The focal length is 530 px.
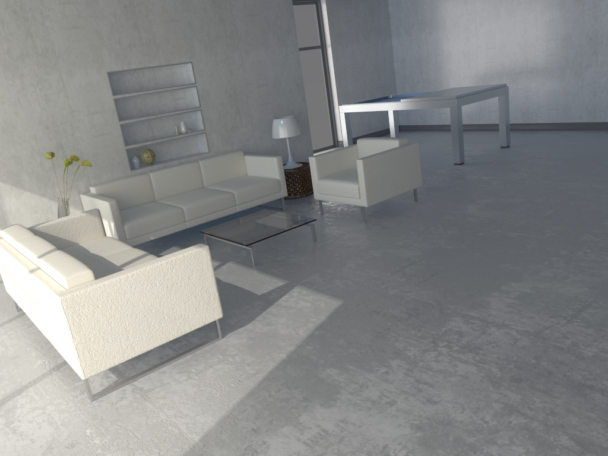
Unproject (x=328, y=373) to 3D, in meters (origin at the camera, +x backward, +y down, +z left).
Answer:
(-2.58, 0.71, -0.12)

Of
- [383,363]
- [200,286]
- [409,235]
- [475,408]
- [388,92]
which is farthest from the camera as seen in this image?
[388,92]

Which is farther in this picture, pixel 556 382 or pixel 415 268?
pixel 415 268

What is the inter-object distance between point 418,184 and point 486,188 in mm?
769

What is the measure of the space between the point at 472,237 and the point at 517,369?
1.83 m

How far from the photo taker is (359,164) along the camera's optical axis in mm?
4690

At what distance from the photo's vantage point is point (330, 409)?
2.30m

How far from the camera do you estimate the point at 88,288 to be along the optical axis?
250 cm

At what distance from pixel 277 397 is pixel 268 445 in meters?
0.32

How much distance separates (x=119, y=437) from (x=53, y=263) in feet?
3.24

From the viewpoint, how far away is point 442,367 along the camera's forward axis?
2483mm

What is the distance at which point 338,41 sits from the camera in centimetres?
902

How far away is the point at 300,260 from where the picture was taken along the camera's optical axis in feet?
13.6

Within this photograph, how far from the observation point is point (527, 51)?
7959 mm

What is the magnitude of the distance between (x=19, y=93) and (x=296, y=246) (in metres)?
2.82

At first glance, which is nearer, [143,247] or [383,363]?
[383,363]

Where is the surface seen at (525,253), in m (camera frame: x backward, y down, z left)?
(-3.65, 0.17, -1.53)

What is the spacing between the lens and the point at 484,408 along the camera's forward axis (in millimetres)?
2163

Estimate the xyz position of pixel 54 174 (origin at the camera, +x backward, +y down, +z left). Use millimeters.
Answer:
(-4958, -506, 2345)

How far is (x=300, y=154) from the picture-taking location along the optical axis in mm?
6763

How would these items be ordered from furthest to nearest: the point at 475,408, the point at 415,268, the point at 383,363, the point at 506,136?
1. the point at 506,136
2. the point at 415,268
3. the point at 383,363
4. the point at 475,408

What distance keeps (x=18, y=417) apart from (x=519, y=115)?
7.99 meters

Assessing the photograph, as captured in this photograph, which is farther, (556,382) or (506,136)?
(506,136)
